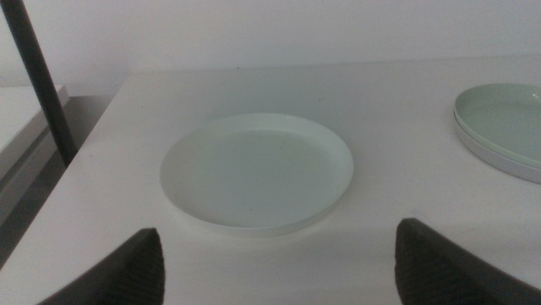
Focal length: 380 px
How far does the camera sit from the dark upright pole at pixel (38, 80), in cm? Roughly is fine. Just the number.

38

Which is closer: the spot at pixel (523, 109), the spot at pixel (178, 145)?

spot at pixel (178, 145)

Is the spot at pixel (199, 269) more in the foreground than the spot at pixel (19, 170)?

Yep.

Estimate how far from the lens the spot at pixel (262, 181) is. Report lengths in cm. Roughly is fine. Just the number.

38

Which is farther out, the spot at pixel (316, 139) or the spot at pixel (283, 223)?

spot at pixel (316, 139)

